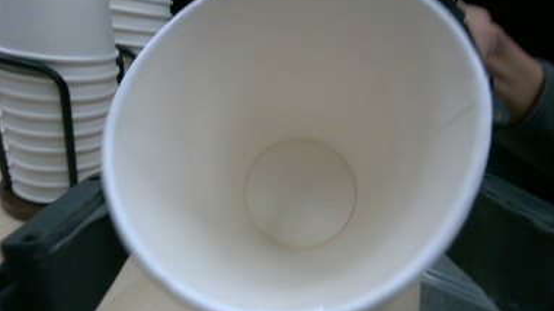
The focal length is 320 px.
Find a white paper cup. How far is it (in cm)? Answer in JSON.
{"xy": [292, 163], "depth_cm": 15.6}
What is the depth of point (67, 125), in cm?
22.9
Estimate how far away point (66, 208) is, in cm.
7.1
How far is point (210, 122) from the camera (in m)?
0.11
